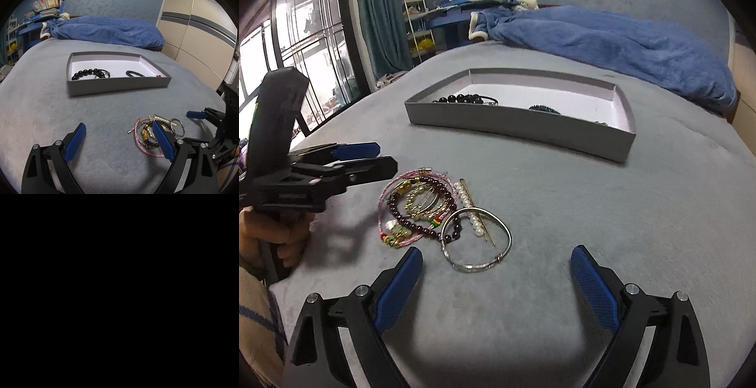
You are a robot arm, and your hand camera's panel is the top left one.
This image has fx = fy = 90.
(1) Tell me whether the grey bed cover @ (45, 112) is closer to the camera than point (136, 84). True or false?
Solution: True.
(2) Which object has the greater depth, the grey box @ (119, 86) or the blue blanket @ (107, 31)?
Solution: The blue blanket.
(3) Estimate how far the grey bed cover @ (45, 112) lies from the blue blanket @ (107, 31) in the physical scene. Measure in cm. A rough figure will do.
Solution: About 93 cm.
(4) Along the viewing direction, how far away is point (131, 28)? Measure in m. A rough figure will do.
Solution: About 0.83 m.
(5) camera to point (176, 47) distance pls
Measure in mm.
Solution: About 1204 mm.
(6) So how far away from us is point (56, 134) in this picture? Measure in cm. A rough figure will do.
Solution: About 10 cm.
